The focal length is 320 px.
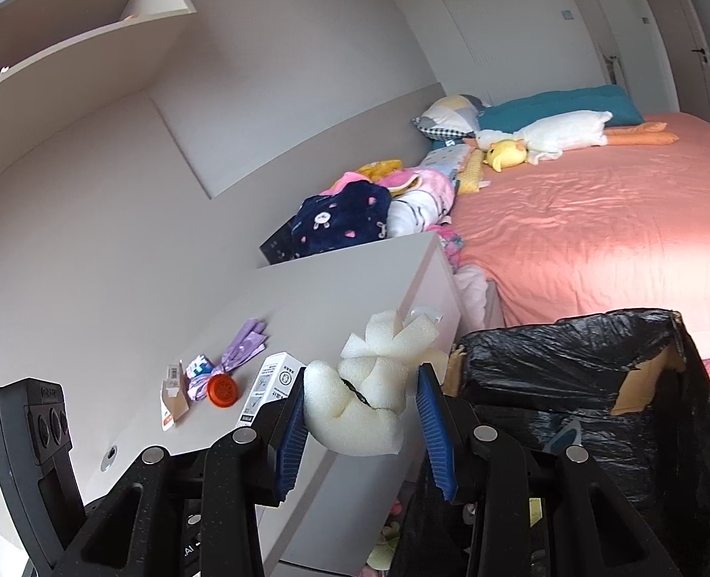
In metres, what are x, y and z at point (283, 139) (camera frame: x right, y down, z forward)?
(-0.225, -0.460, 0.883)

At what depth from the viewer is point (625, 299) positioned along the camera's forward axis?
1.971 feet

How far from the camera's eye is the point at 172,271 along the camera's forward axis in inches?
23.94

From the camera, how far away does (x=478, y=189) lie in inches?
47.67

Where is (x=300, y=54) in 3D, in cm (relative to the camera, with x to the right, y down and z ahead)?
(-21.8, -90.0, 95.5)

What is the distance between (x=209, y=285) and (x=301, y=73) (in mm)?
846

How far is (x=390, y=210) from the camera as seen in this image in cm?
84.7

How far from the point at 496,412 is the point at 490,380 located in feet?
0.18

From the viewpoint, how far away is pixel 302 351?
1.303ft

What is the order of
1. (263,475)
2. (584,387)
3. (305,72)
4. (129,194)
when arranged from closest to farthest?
(263,475) → (584,387) → (129,194) → (305,72)

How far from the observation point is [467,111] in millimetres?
1629

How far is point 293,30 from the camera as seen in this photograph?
93.0cm

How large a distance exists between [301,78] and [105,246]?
0.88 metres

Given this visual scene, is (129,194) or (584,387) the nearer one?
(584,387)

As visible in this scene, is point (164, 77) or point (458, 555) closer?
point (458, 555)

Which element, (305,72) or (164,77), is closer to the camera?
(164,77)

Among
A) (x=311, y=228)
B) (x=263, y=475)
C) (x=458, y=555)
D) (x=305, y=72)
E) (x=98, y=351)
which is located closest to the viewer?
(x=263, y=475)

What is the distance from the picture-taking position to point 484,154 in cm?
149.1

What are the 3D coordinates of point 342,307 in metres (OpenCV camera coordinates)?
(-0.017, 0.026, 0.437)

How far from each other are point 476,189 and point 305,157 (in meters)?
0.72

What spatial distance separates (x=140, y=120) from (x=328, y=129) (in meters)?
0.70

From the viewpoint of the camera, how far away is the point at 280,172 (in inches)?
34.39

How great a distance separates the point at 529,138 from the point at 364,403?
62.20 inches
